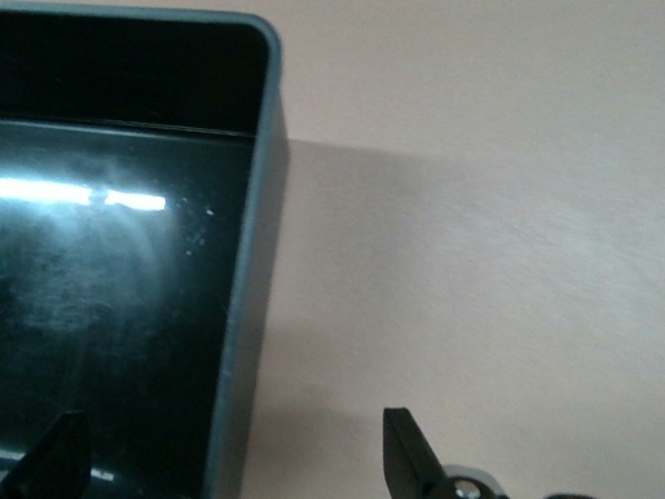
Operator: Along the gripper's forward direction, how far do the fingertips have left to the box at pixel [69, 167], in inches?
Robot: 4.4 in
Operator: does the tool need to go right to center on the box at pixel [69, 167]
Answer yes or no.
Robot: no
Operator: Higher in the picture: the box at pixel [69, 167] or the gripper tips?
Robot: the box at pixel [69, 167]
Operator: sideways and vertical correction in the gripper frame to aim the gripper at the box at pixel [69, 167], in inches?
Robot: left 3.7 in, then up 3.3 in
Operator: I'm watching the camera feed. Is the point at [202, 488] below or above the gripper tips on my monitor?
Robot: below
